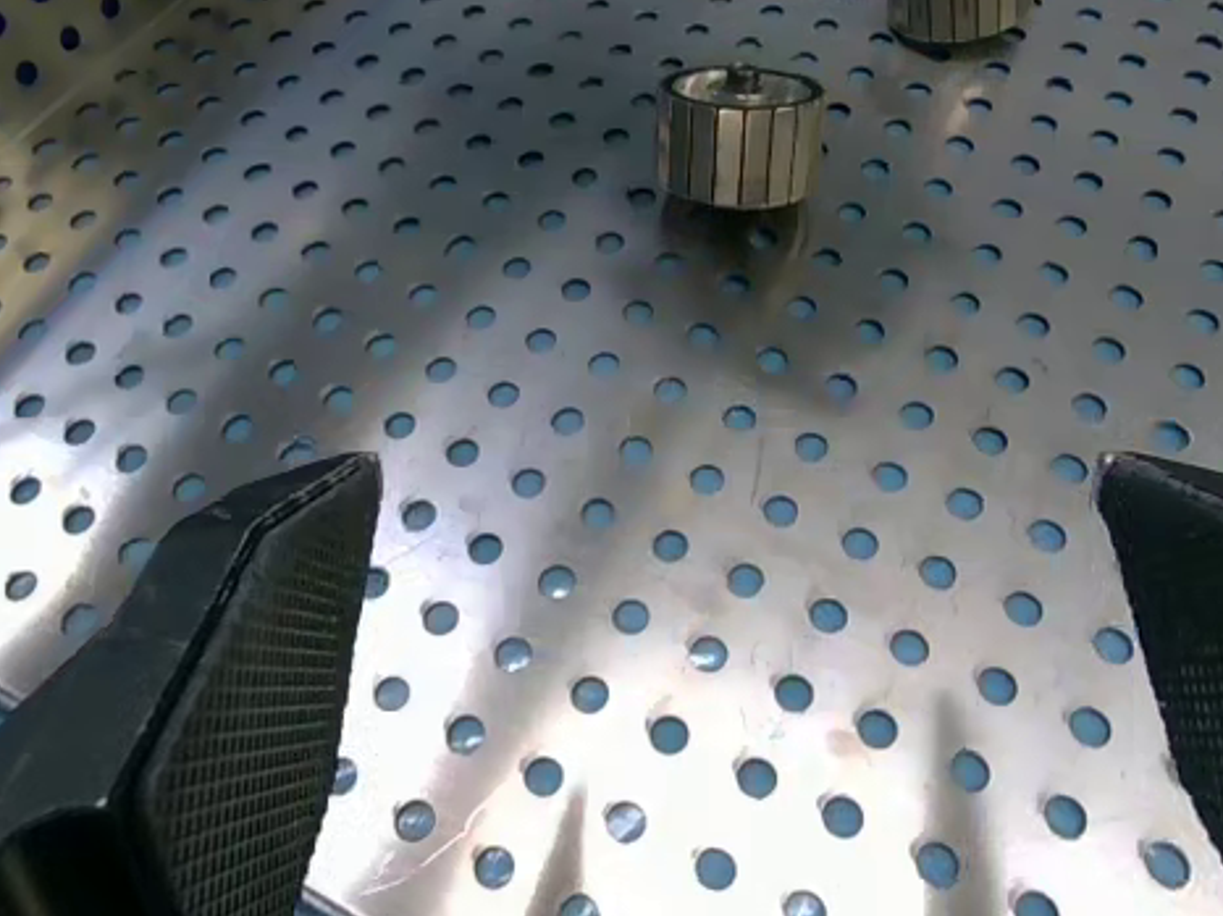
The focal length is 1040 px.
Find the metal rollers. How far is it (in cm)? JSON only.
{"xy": [741, 129], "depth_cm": 21.1}
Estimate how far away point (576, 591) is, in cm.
18.5
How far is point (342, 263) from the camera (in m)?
0.24
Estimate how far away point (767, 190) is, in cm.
21.8
